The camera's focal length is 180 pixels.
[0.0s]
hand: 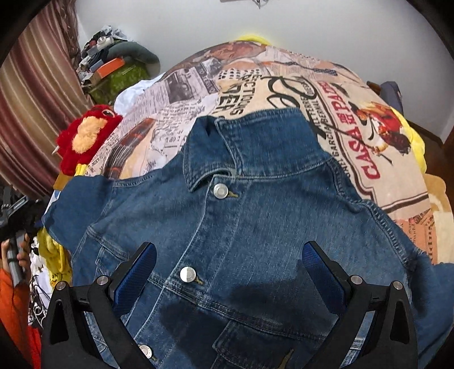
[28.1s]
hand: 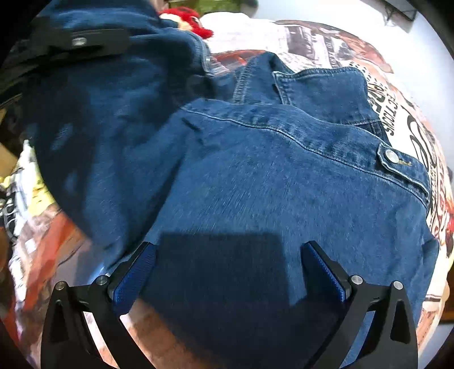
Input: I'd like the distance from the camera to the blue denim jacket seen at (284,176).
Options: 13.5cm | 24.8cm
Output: 13.5cm
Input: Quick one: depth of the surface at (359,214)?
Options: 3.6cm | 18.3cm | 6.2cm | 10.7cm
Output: 10.7cm
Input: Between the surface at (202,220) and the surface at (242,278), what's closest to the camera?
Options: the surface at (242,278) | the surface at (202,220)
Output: the surface at (242,278)
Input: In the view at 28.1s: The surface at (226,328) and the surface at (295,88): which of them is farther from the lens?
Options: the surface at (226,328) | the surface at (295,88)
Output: the surface at (295,88)
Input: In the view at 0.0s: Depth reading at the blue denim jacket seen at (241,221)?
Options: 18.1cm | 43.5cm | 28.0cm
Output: 18.1cm
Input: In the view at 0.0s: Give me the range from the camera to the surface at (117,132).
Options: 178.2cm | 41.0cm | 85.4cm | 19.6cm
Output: 41.0cm
